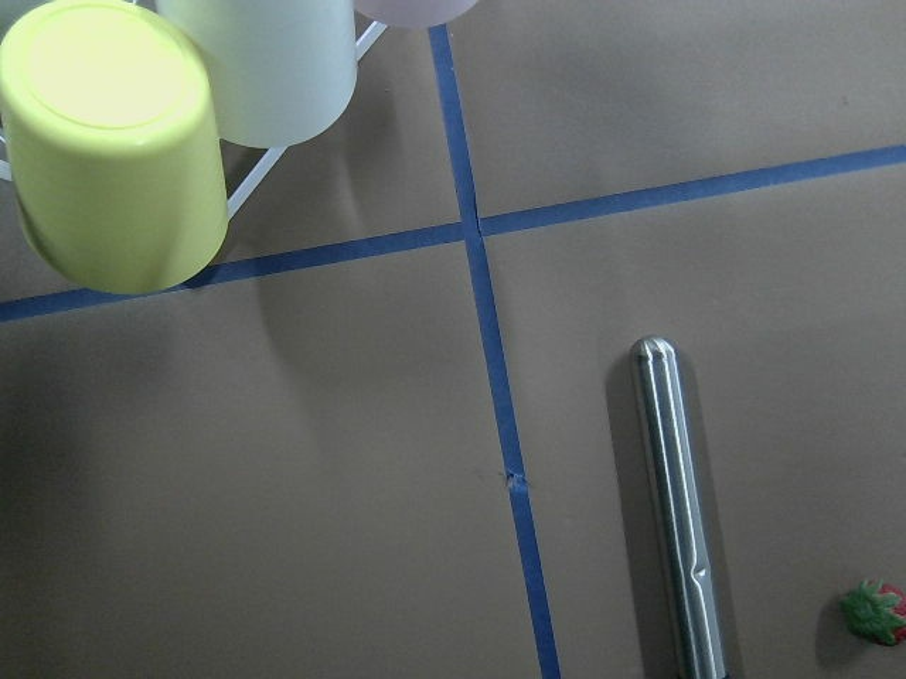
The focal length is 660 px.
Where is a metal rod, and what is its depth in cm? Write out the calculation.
Location: (658, 388)
Edge pixels: (659, 512), (699, 505)
Size in the image = √((699 - 659)² + (512 - 505)²) = 41 px
Real size ≈ 2.0 cm
Distance from the camera = focal length · real size / size in the image = 660 · 2.0 / 41 = 32.2 cm
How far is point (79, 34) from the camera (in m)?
0.19
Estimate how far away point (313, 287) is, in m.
0.34
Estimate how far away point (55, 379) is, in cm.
34.0
